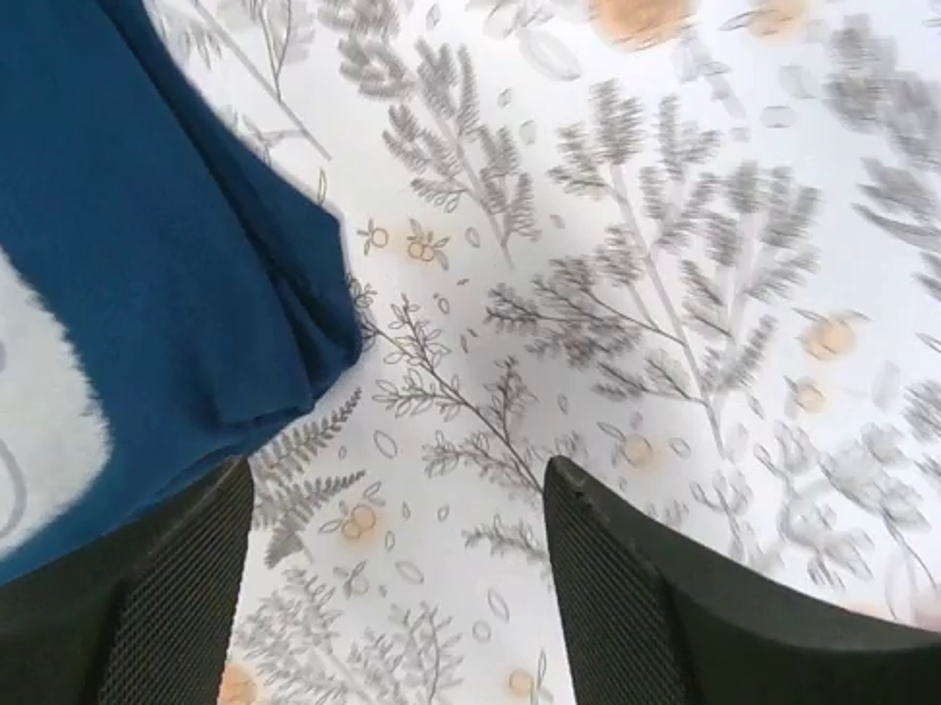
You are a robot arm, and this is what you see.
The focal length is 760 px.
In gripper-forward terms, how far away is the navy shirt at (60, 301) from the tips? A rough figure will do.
About 9 centimetres.
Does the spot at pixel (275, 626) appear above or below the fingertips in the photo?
Below.
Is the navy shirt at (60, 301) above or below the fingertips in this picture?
Above.
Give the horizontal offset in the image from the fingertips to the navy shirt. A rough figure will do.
11 centimetres to the left.
